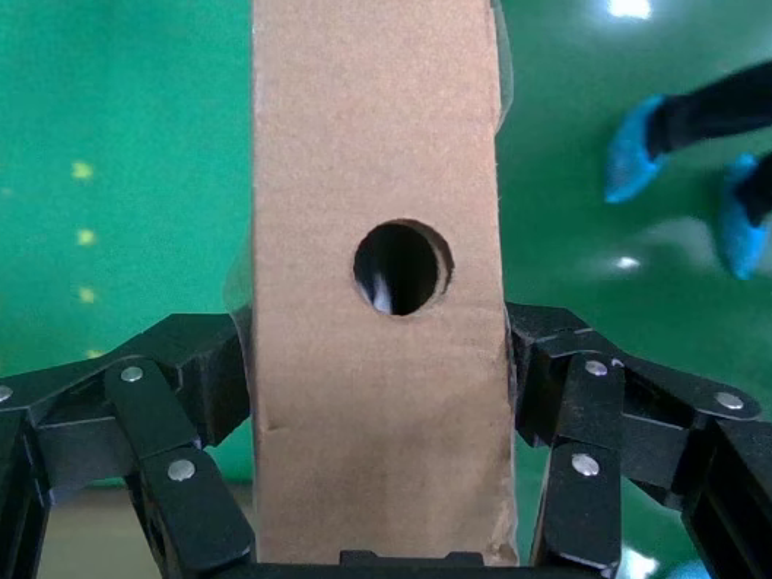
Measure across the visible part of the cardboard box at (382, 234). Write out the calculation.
Real size ≈ 4.8 cm
Edge pixels: (253, 238), (498, 231)
Apparent size = √((498 − 253)² + (238 − 231)²) = 245 px
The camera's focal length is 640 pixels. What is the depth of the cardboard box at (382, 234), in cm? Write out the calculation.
Distance from the camera = focal length × real size / apparent size = 640 × 4.8 / 245 = 12.5 cm
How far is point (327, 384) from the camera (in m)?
0.121
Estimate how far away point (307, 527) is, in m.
0.119
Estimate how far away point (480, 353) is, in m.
0.126
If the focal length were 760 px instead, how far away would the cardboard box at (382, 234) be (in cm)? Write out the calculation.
Distance from the camera = focal length × real size / apparent size = 760 × 4.8 / 245 = 14.9 cm
